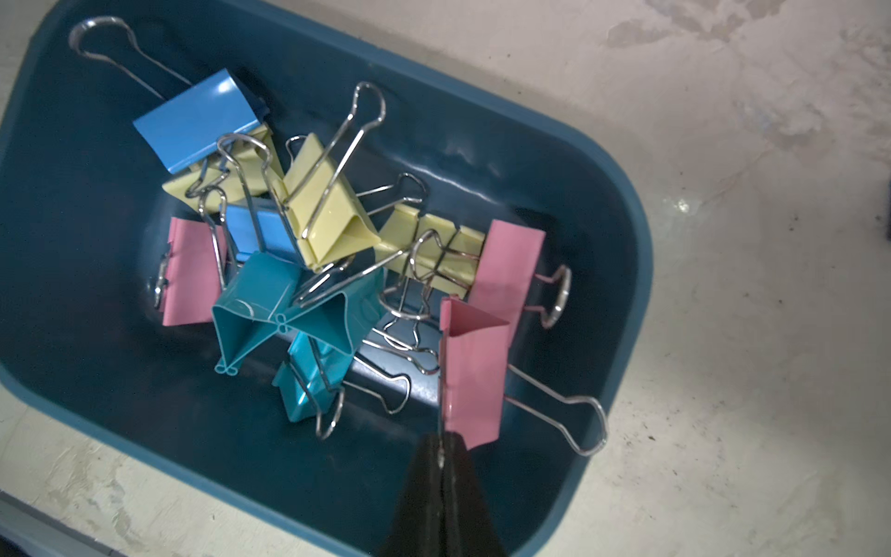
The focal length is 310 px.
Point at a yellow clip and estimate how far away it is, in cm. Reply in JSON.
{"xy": [341, 235], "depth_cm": 13.7}
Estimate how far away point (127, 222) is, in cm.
16.1
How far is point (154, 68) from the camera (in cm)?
14.5
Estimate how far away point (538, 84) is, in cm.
17.3
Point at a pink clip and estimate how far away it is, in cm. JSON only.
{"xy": [193, 277], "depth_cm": 16.2}
